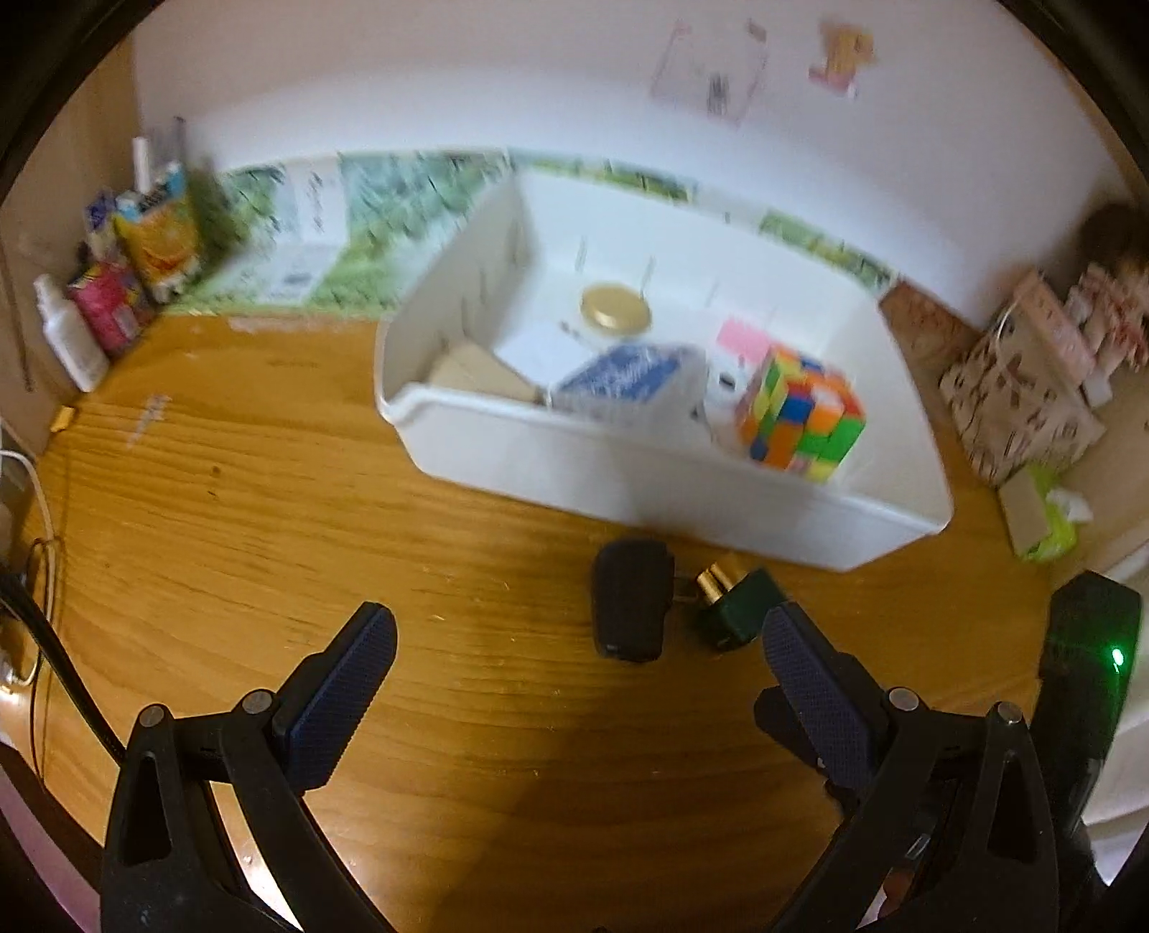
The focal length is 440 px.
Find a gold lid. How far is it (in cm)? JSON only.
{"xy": [616, 309], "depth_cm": 31.2}
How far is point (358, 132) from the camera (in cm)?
24.3
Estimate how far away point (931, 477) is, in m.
0.200
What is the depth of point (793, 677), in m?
0.088
